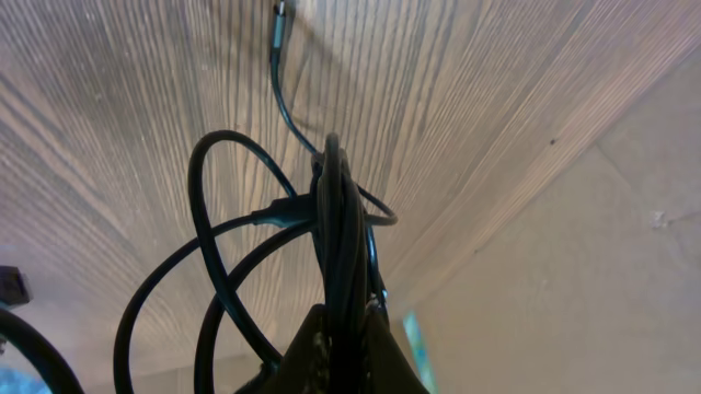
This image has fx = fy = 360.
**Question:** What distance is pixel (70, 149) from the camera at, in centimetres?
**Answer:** Approximately 25.2 cm.

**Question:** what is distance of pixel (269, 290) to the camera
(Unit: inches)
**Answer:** Close to 22.7 in.

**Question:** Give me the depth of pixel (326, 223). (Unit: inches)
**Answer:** The depth is 3.9 in.

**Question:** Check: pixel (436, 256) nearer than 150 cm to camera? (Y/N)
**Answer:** Y

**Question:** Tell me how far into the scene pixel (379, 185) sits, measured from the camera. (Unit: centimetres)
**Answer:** About 39.7 cm.

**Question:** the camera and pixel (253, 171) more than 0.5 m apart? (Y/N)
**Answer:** N

